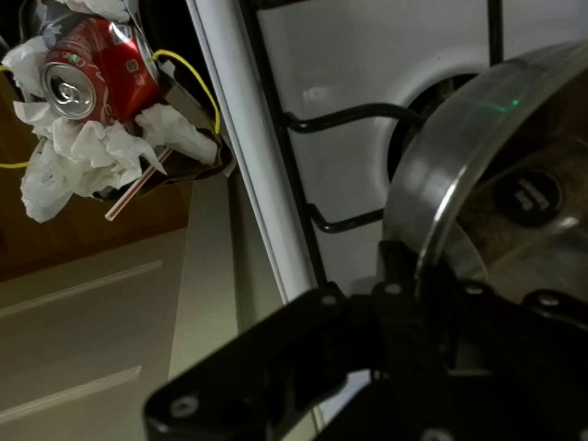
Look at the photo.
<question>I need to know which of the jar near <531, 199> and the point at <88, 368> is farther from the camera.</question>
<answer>point at <88, 368></answer>
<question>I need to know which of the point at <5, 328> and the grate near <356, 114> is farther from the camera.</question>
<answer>point at <5, 328></answer>
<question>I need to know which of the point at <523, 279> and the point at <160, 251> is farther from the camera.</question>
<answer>point at <160, 251></answer>
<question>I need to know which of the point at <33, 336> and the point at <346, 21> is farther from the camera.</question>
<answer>point at <33, 336></answer>
